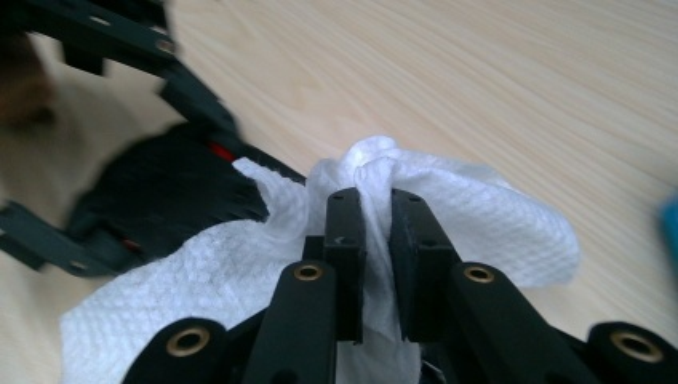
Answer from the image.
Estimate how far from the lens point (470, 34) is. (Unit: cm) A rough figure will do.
Close to 27cm.
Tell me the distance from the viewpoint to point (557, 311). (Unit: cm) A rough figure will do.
Point (557, 311) sits about 14cm away.
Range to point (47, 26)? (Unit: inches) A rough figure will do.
5in.
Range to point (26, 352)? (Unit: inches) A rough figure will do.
The camera is 5in from point (26, 352).
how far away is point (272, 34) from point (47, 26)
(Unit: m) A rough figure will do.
Roughly 0.15m.
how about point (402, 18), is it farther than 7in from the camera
yes
